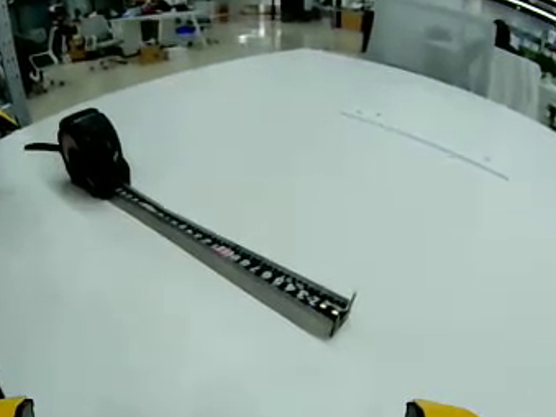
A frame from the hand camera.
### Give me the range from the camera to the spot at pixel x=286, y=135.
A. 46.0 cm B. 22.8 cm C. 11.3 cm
A.

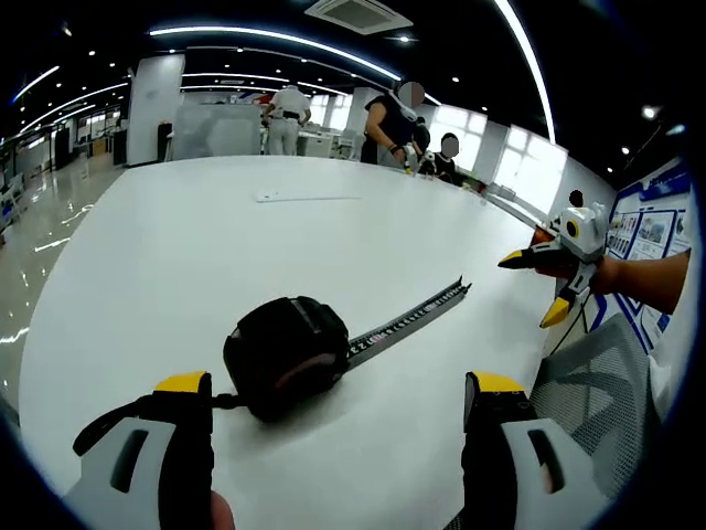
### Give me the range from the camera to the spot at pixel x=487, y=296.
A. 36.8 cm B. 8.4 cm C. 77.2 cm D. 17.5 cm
A.

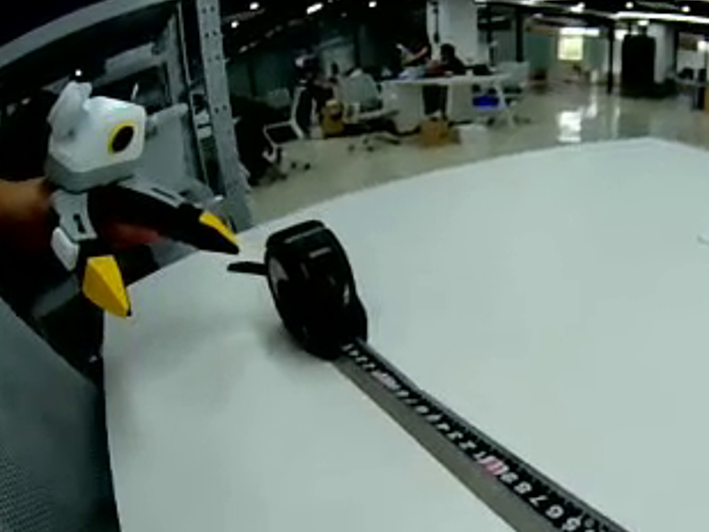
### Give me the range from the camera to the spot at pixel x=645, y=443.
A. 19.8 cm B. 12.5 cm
A.

